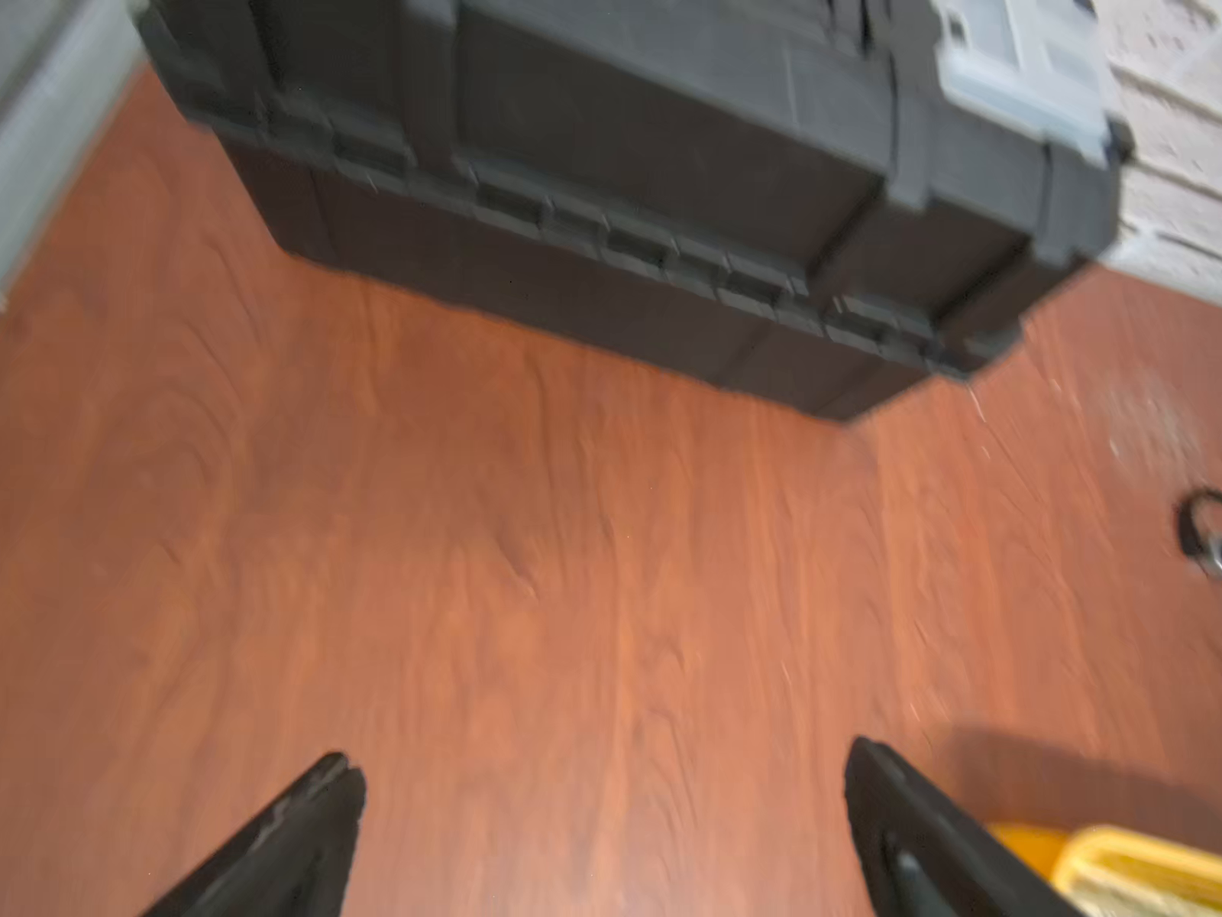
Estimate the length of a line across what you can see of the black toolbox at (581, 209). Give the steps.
True size ≈ 40.0 cm
Endpoints: (259, 209), (1117, 209)
Apparent size = 1117 - 259 = 858 px
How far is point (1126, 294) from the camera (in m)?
0.501
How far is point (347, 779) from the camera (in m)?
0.085
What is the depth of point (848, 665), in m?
0.310
